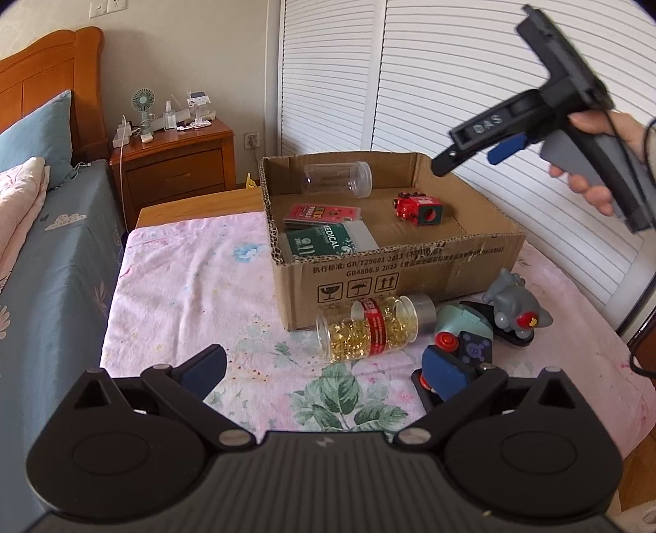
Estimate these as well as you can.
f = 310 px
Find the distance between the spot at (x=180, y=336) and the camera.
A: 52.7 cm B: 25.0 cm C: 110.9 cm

B

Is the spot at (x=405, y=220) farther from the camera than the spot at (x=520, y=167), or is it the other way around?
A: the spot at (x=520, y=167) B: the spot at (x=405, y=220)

A

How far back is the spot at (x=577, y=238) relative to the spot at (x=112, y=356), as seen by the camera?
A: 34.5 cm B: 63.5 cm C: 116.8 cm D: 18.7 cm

D

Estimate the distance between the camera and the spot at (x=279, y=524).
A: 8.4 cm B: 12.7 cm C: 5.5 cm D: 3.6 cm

D

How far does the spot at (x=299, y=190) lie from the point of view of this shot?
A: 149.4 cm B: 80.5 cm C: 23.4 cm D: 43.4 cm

D

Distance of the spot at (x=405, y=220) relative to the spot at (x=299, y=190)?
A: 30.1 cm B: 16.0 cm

B

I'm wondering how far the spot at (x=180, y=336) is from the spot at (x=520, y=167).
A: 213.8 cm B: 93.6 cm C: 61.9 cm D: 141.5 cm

C

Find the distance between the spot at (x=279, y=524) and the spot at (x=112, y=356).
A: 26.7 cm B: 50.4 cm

A

